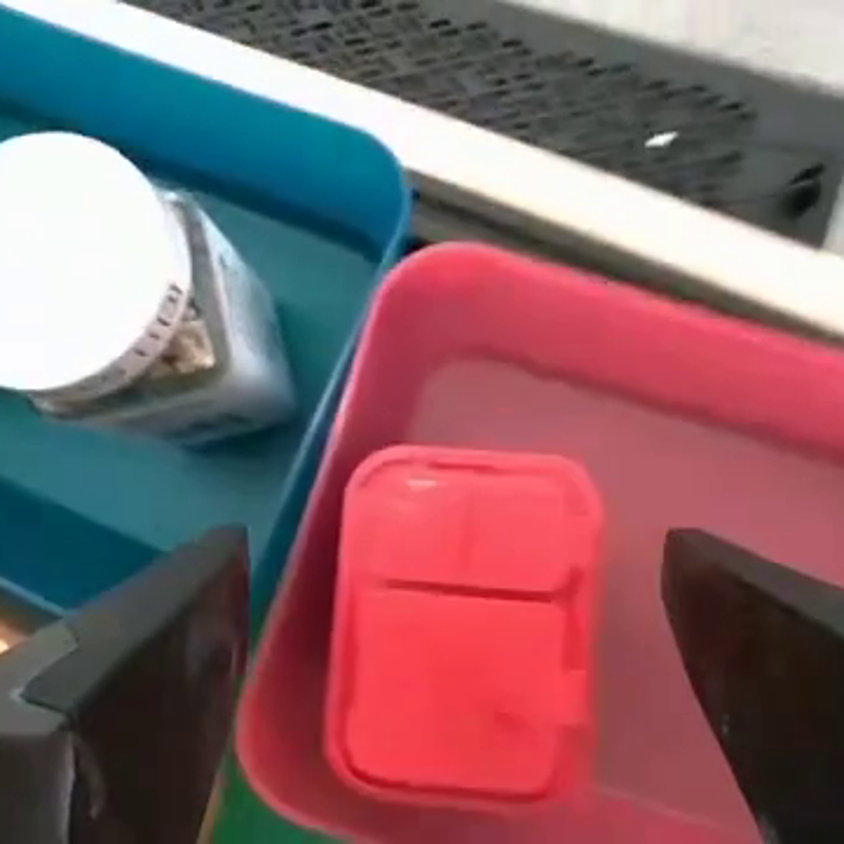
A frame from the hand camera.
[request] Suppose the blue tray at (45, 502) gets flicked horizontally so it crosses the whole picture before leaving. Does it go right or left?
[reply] right
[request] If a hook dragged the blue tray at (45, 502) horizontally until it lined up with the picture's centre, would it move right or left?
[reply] right
